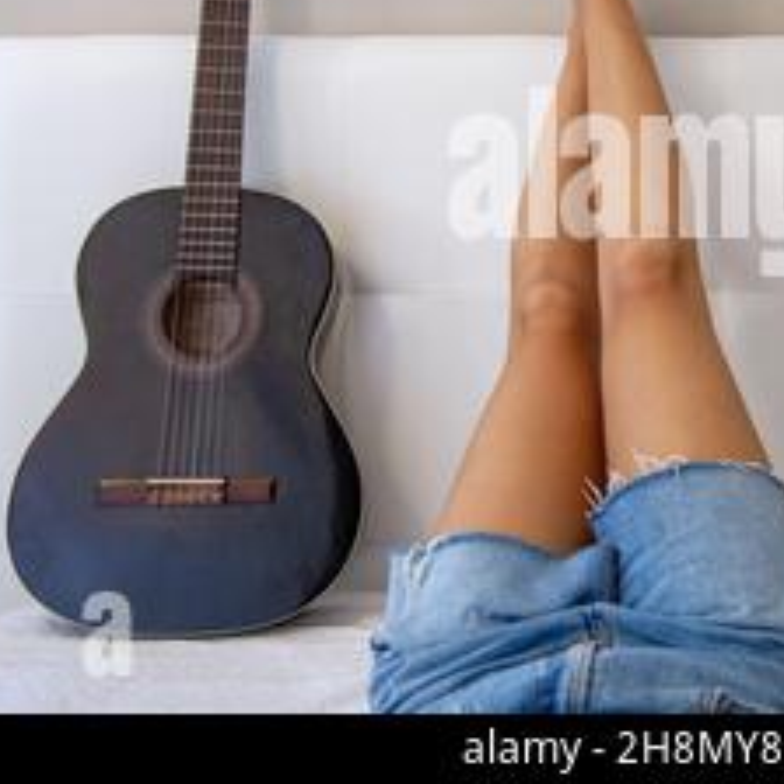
Operator: Nearer to camera: the point at x=428, y=306, or the point at x=589, y=449?
Robot: point at x=589, y=449
Operator: what is distance of the classical guitar at x=197, y=358 to the camera
Answer in feet. No need to be exact. Just the number.
Robot: 6
Operator: From the camera, how far is the guitar bridge at x=183, y=491? Answer in feet. No need to be exact. Just the number.
Robot: 6
Operator: The point at x=537, y=449 is how far from the camera? Answer in feet. No need to be exact. Just the number.
Robot: 6
Operator: What's the range from the camera to the point at x=537, y=439? Answer in feet. No need to be exact. Just the number.
Robot: 6
